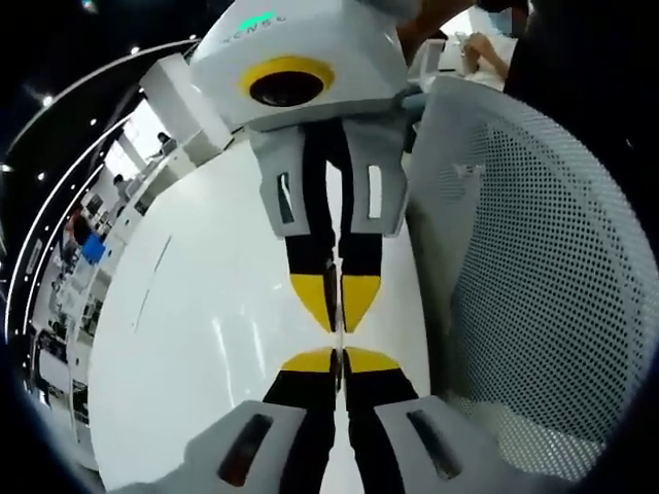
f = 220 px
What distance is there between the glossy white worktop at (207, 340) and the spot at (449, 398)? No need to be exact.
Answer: 30 centimetres
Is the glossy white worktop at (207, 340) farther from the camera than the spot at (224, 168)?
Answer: no
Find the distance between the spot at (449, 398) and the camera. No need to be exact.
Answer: 14 centimetres
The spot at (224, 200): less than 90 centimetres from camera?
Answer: yes
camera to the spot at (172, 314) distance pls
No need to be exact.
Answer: 30 centimetres
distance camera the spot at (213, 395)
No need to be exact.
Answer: 19 centimetres
